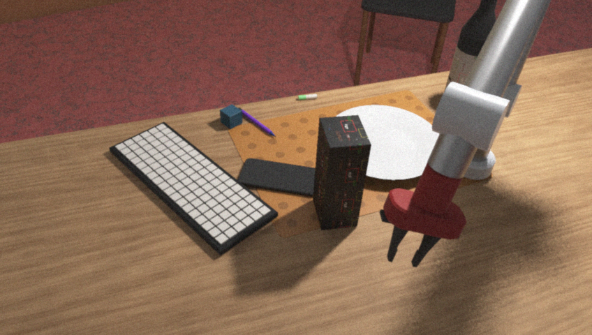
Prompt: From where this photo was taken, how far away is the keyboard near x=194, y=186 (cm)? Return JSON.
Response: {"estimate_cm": 93.8}

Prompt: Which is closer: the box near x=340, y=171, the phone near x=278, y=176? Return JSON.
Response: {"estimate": "box"}

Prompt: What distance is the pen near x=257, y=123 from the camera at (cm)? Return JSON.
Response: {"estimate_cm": 110.2}

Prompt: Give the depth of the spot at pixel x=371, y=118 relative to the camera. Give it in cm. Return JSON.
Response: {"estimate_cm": 112.4}

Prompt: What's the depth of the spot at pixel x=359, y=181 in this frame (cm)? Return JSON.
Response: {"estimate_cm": 82.4}

